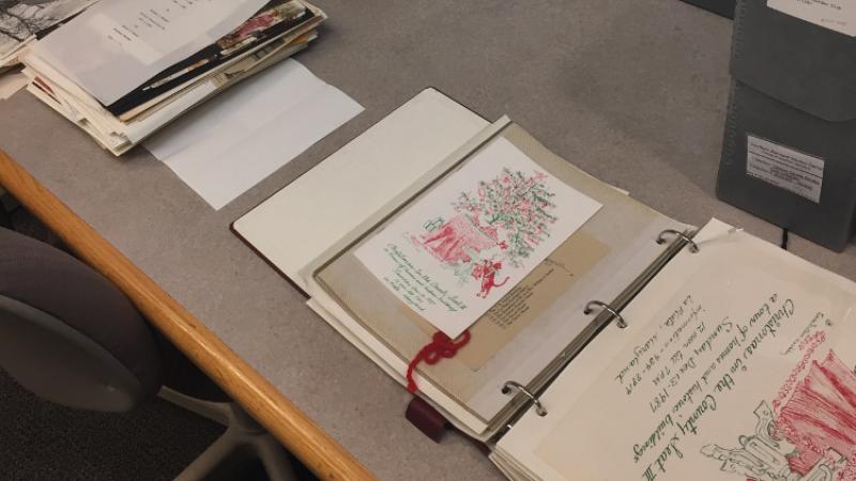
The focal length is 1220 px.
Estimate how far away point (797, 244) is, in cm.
123.3
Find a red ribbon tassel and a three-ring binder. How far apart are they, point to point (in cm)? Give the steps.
Red ribbon tassel: pixel (436, 354), depth ≈ 114.7 cm
Three-ring binder: pixel (605, 316), depth ≈ 116.9 cm
Gap in the image plane ≈ 16.5 cm
Depth gap = 116.9 − 114.7 = 2.2 cm
Total distance = √(gap in the image plane² + depth gap²) = √(16.5² + 2.2²) = 16.6 cm
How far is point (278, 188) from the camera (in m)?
1.34
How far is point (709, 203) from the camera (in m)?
1.28
